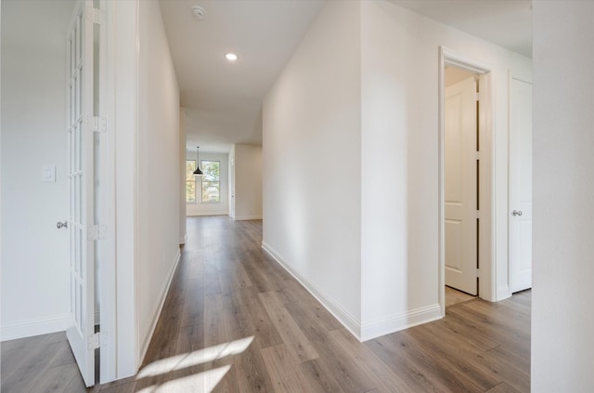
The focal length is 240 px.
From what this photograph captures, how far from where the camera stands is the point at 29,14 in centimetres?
170

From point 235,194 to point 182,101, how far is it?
4.70m

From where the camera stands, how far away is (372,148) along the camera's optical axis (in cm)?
184

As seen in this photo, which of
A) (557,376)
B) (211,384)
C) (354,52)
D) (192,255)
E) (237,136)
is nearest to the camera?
(557,376)

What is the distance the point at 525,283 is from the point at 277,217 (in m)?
3.15

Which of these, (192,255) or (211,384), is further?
(192,255)

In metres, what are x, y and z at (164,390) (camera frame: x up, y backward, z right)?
(-1.10, -1.35, -0.75)

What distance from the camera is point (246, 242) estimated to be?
534 centimetres

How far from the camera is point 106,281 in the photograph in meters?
1.38

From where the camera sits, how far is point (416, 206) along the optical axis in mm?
2027

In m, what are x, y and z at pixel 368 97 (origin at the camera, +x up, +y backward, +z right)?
(0.76, -1.82, 0.55)

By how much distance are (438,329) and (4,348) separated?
3.20 metres

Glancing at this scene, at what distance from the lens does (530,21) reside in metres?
2.18

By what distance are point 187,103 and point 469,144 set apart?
493 centimetres

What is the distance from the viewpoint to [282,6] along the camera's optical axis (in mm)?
2270

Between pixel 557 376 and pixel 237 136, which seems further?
pixel 237 136

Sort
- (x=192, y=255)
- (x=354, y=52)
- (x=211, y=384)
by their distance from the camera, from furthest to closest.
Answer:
(x=192, y=255)
(x=354, y=52)
(x=211, y=384)

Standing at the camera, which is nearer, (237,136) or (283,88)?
(283,88)

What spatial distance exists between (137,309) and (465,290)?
309 cm

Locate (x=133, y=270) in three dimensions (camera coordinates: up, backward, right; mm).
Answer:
(-445, -1432, -982)

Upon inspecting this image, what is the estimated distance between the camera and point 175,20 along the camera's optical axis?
2.46m

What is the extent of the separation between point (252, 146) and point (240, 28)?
6901mm

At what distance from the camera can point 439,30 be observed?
2.15 m
